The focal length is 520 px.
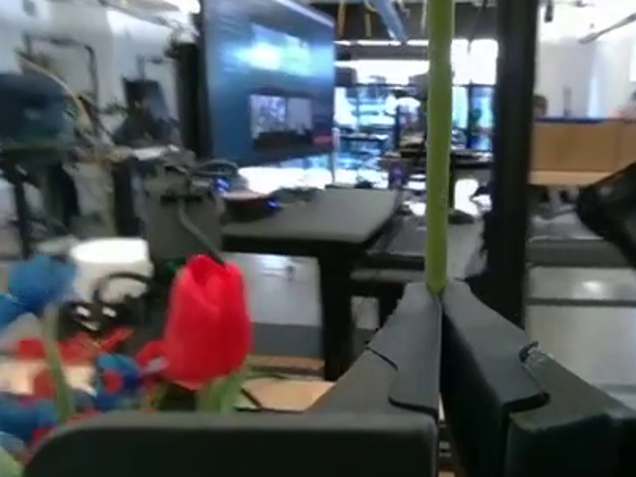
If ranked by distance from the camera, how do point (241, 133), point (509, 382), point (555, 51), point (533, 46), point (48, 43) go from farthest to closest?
point (48, 43)
point (555, 51)
point (241, 133)
point (533, 46)
point (509, 382)

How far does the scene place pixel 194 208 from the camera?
0.472 metres

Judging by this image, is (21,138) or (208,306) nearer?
(208,306)

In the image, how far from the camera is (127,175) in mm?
3994

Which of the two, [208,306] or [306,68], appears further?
[306,68]

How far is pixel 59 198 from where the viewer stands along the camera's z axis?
14.856 feet

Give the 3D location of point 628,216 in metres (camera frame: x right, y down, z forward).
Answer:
(0.363, -0.026, 0.554)

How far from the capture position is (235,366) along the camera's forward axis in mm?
229

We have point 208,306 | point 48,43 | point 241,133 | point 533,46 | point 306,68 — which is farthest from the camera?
point 48,43

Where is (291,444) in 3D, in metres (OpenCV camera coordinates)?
(-0.002, 0.014, 0.035)

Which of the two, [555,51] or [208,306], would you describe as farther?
[555,51]

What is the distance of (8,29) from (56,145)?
1251 mm

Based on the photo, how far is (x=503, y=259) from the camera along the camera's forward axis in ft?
1.676

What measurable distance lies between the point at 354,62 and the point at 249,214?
3.729 m

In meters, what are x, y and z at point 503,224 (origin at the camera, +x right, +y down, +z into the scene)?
(0.189, -0.015, 0.504)

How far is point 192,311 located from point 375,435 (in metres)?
0.194

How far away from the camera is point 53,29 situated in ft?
16.132

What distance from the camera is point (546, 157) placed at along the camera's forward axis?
200.9 cm

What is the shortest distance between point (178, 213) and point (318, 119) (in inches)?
46.32

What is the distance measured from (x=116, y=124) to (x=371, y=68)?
2.288 meters

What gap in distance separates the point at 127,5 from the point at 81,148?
150.7 cm

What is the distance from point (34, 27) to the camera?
4.870 meters

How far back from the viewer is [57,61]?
495.6cm
